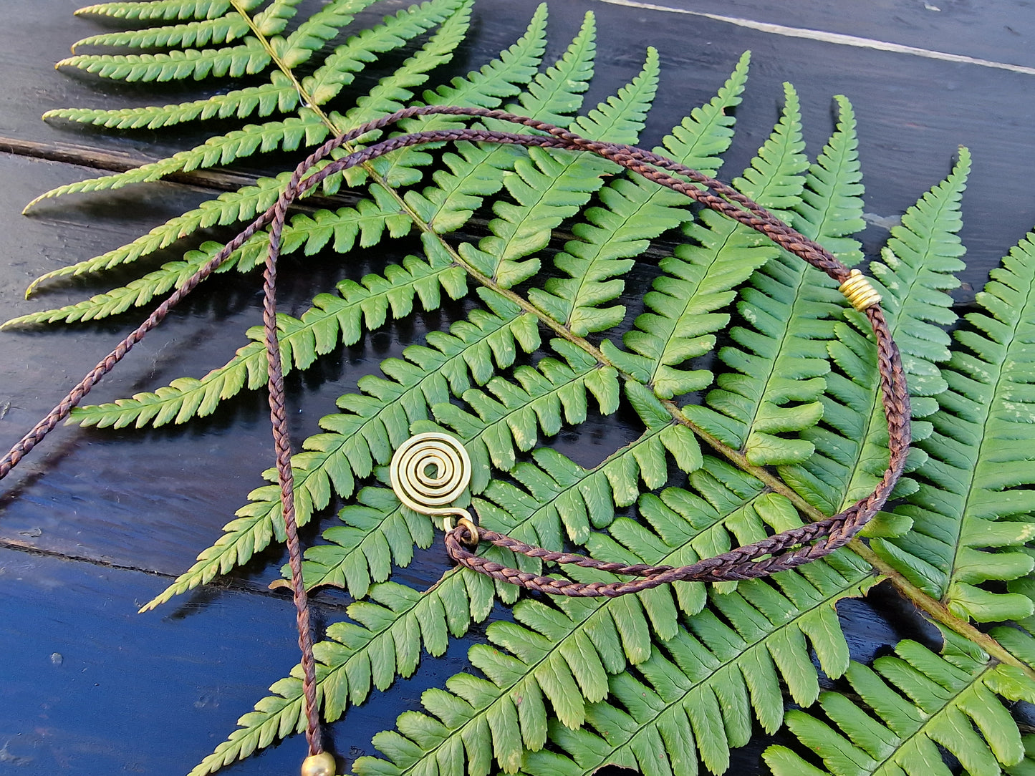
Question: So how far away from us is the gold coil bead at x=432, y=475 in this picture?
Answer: around 19.4 centimetres

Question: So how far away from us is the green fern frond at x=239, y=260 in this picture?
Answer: around 21.9 centimetres

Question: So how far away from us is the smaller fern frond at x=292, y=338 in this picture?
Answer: around 20.6 centimetres

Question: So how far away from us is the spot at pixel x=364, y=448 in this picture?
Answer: around 19.4 centimetres

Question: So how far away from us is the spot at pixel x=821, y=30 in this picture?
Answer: around 27.2 centimetres

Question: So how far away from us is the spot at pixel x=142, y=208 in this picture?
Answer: around 23.6 centimetres

